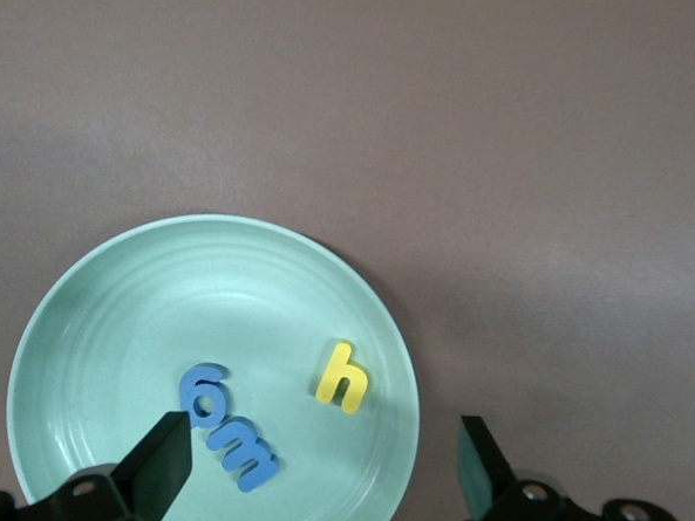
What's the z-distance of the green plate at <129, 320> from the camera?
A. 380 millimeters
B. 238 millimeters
B
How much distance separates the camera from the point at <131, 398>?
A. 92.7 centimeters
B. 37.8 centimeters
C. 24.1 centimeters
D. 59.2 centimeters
C
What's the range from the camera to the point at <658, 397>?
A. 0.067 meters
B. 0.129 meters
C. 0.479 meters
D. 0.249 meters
D
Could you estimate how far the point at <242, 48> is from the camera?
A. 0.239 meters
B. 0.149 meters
A
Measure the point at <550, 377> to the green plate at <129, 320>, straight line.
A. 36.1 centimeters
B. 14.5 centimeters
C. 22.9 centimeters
C
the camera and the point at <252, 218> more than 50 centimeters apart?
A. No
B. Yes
A
